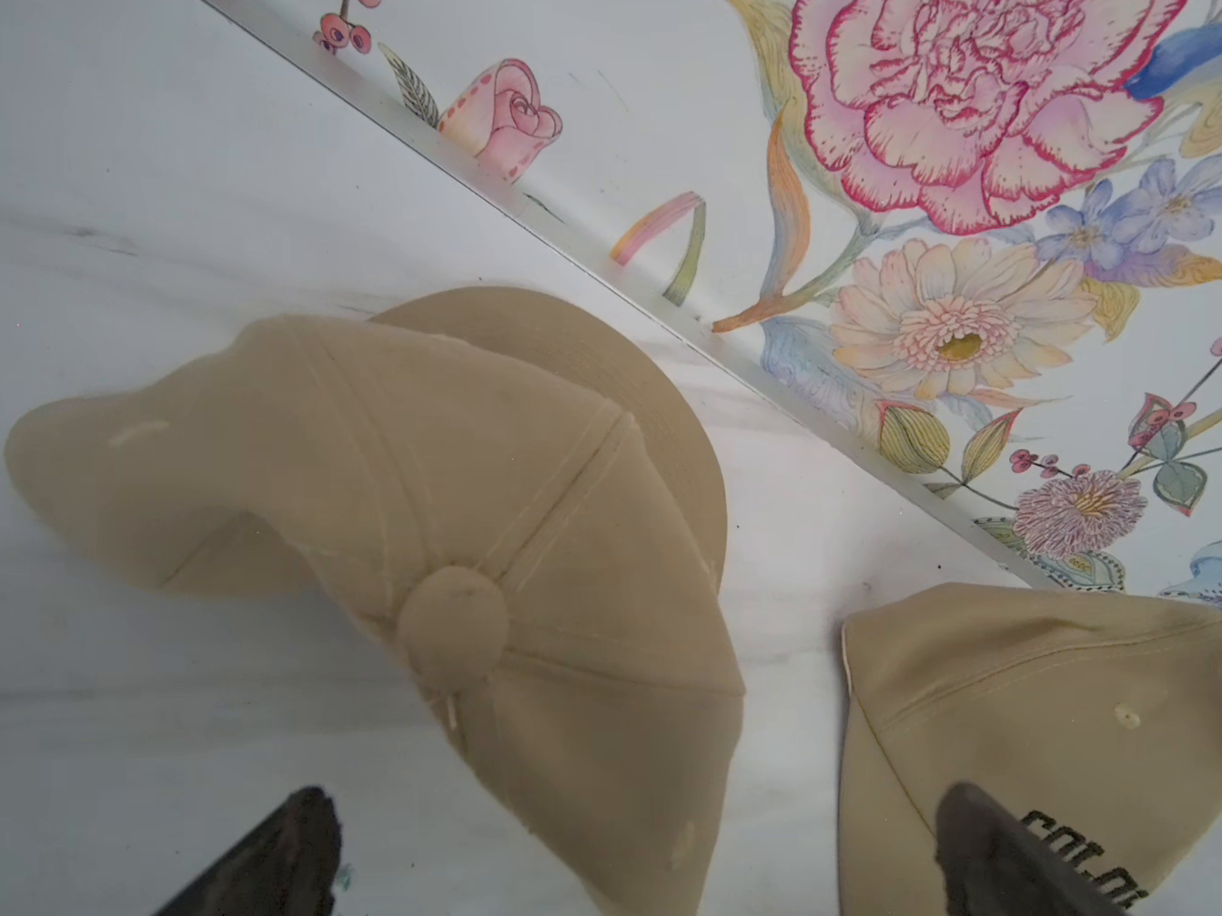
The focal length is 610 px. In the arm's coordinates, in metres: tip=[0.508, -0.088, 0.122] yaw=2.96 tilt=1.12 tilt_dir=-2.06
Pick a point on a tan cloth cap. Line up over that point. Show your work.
Tan cloth cap: pixel (1078, 700)
Where the gripper would land: (605, 828)
Offset right in the picture ≈ 0.213 m
Offset up in the picture ≈ 0.048 m
Picture right, in the arm's axes = (cos(yaw), sin(yaw)) = (cos(2.96), sin(2.96)) = (-0.984, 0.181)
Picture up, in the arm's axes = (-sin(yaw), cos(yaw)) = (-0.181, -0.984)
Move = offset right · picture right + offset up · picture up = 0.213 · (-0.984, 0.181) + 0.048 · (-0.181, -0.984) = (-0.218, -0.009) m
Goal = tip + move = (0.508, -0.088) + (-0.218, -0.009) = (0.290, -0.097) m
Distance to move = √((-0.218)² + (-0.009)²) = 0.218 m
Lined up to begin with (within 0.02 m)? 0.218 ≥ 0.02, so no
